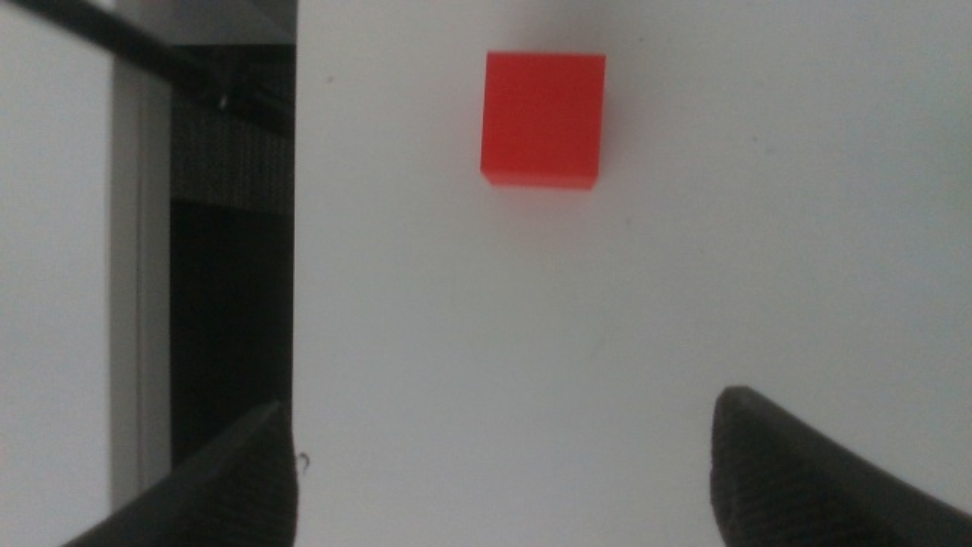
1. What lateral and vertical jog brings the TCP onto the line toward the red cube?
19 millimetres right, then 39 millimetres up
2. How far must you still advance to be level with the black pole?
303 millimetres
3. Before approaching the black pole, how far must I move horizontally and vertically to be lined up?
158 millimetres left, then 26 millimetres up
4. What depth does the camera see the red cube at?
270 millimetres
